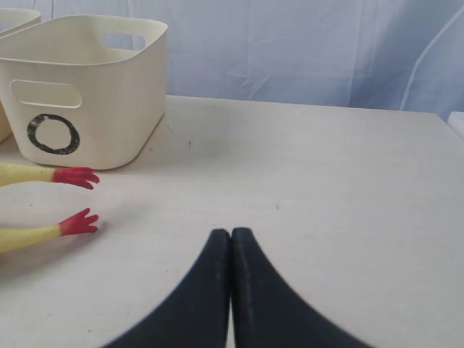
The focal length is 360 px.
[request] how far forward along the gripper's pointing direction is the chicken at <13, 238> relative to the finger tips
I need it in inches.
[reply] 7.0 inches
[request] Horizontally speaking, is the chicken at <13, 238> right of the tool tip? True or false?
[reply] false
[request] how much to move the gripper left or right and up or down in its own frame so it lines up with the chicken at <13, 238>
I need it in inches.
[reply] 7.5 inches left, 4.2 inches down
